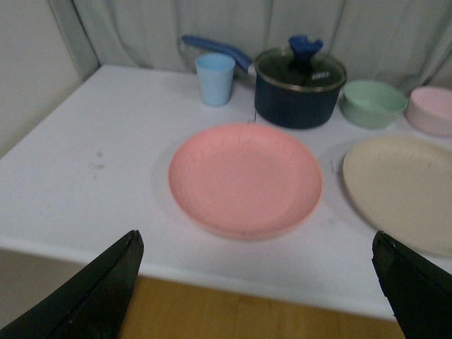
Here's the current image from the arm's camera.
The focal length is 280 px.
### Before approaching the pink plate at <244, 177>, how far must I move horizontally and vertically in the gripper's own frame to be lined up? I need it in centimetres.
right by 2.2, down by 16.0

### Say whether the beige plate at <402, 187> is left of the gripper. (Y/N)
N

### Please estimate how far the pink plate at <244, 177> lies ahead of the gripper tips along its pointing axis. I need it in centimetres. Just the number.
30.7

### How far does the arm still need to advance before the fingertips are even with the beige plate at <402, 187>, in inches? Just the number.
11.2

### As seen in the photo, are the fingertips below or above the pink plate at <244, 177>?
below

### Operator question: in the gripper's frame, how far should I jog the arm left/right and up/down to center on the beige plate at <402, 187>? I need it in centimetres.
right by 26.5, down by 16.5

